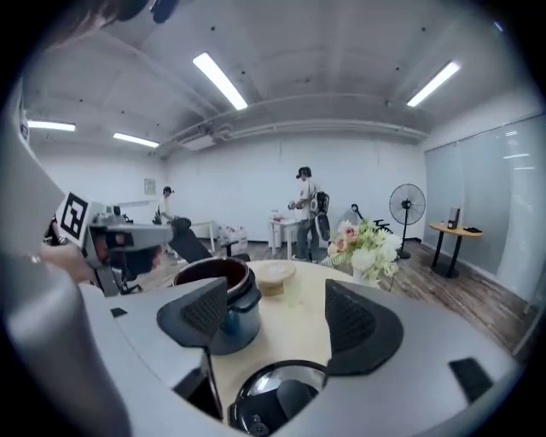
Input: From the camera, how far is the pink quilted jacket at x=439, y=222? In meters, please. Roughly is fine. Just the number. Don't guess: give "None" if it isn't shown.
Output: None
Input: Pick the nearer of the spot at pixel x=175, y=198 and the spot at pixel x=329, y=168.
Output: spot at pixel x=329, y=168
